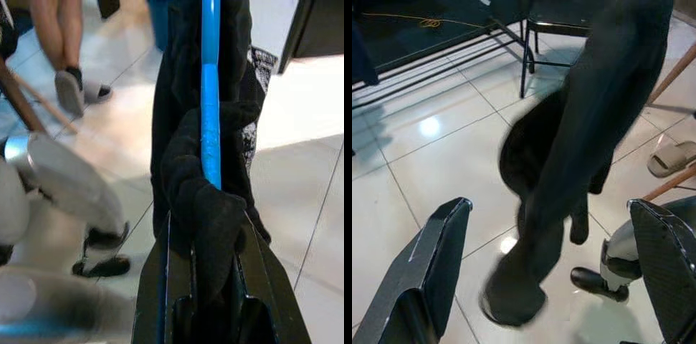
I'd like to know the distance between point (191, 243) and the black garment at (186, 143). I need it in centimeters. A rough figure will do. 5 cm.
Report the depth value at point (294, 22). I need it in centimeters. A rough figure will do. 112 cm.
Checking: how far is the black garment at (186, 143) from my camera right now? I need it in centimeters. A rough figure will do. 11 cm.
